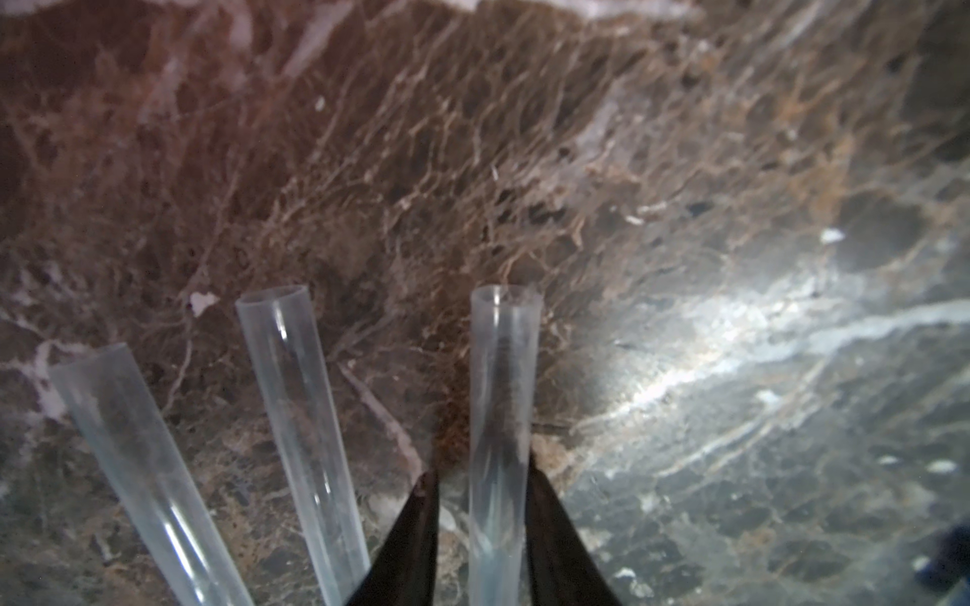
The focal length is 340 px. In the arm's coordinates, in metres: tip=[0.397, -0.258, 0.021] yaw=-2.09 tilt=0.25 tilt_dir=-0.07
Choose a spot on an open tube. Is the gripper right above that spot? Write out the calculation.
Open tube: at (501, 377)
Going straight down, the gripper lands at: (478, 480)
Error right in the image ~ 0.006 m
Error up in the image ~ 0.031 m
Image right, in the arm's axes = (cos(yaw), sin(yaw)) = (cos(-2.09), sin(-2.09)) = (-0.496, -0.868)
Image up, in the arm's axes = (-sin(yaw), cos(yaw)) = (0.868, -0.496)
Move = error right * image right + error up * image up = 0.006 * (-0.496, -0.868) + 0.031 * (0.868, -0.496) = (0.024, -0.021) m
Target = tip + move = (0.397, -0.258) + (0.024, -0.021) = (0.421, -0.279) m
Distance to move = sqrt(0.024**2 + (-0.021)**2) = 0.032 m
Lined up (within 0.02 m)? 0.032 >= 0.02, so no
